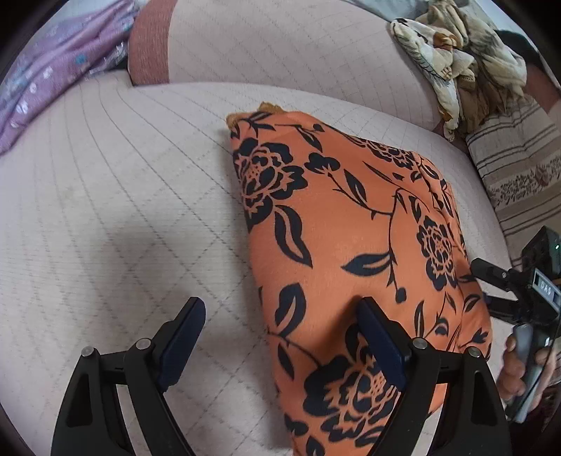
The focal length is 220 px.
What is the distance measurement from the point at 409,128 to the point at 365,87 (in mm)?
127

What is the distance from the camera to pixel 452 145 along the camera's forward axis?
0.41 meters

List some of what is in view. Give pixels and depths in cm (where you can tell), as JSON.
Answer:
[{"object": "striped cushion", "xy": [519, 168]}, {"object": "quilted pale pink cushion", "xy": [105, 210], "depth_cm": 14.0}, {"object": "crumpled cream patterned cloth", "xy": [452, 60]}, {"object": "purple flowered garment", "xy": [53, 77]}]

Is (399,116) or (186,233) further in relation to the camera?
(399,116)

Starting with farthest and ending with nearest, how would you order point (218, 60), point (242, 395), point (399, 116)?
point (399, 116), point (218, 60), point (242, 395)

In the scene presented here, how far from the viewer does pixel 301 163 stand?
130 millimetres

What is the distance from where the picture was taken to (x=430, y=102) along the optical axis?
0.33m

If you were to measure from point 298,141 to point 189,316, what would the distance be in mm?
130

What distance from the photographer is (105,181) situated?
0.15 meters

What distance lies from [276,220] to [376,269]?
0.06 meters

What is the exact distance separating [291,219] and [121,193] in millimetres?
154

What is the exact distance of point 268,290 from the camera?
0.11 metres

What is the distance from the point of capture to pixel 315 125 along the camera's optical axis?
0.545ft

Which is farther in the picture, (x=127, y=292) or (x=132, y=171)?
(x=132, y=171)

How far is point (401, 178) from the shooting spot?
179 mm

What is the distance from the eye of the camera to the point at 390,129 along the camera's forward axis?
12.18 inches

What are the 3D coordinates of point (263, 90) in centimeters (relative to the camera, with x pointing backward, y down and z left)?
(-27.5, -23.0, 2.4)

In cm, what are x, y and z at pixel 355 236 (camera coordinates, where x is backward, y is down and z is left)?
(-11.5, -0.2, -4.3)
